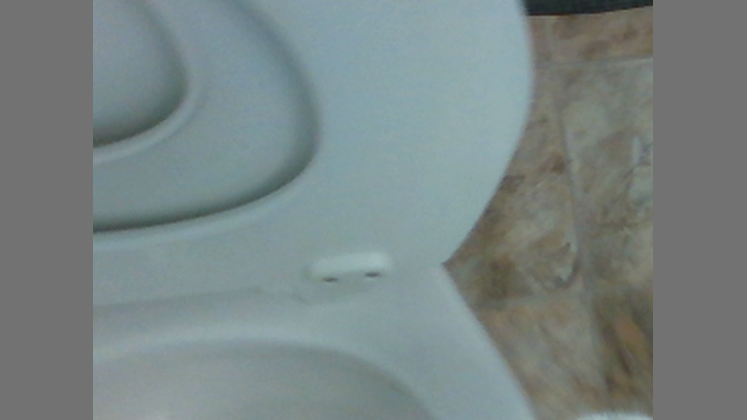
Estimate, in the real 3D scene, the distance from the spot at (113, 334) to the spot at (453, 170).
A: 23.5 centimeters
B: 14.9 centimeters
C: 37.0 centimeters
A: 23.5 centimeters
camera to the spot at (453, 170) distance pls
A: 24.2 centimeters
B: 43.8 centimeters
B: 43.8 centimeters
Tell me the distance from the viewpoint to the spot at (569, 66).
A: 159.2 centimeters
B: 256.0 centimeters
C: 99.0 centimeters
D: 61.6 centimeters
C: 99.0 centimeters
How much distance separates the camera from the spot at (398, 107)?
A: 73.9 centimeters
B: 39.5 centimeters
B: 39.5 centimeters
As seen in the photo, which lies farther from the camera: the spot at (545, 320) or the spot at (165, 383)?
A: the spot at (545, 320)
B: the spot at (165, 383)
A: the spot at (545, 320)
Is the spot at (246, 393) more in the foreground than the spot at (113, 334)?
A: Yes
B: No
B: No
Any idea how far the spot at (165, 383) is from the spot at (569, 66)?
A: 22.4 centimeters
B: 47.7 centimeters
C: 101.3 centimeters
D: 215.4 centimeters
B: 47.7 centimeters
